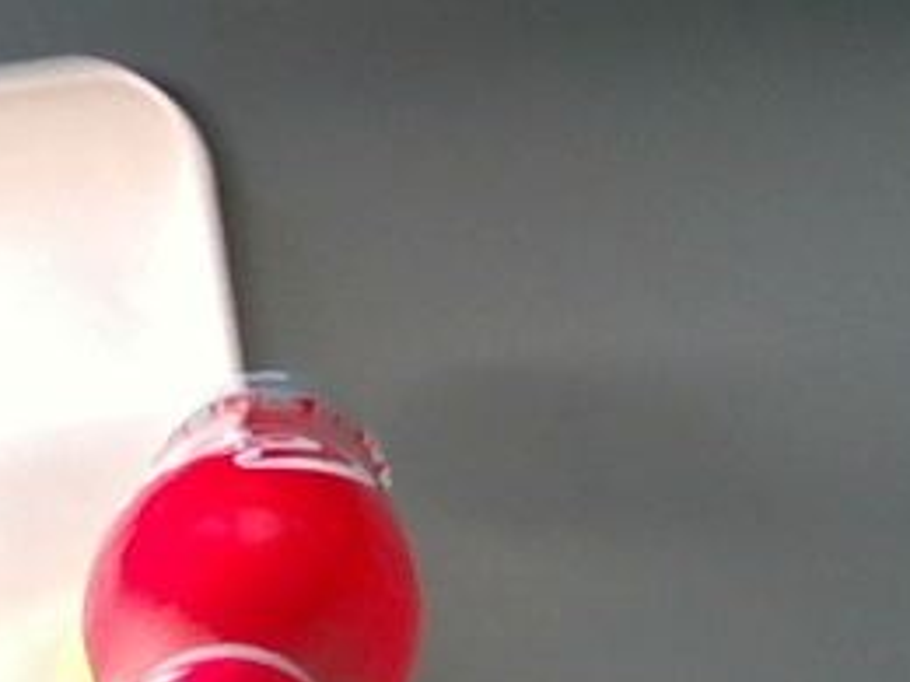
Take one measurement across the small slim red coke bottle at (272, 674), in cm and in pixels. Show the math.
Physical span ≈ 4.4 cm
Edges: (91, 672), (406, 677)
Span in pixels = √((406 − 91)² + (677 − 672)²) = 315 px
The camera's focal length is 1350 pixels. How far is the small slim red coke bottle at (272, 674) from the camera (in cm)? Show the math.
Distance from the camera = focal length × physical span ÷ span in pixels = 1350 × 4.4 ÷ 315 = 18.9 cm
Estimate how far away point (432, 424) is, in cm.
42.1
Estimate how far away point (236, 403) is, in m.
0.226
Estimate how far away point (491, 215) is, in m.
0.415
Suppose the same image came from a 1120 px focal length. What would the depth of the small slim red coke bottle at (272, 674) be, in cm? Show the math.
Distance from the camera = focal length × physical span ÷ span in pixels = 1120 × 4.4 ÷ 315 = 15.6 cm
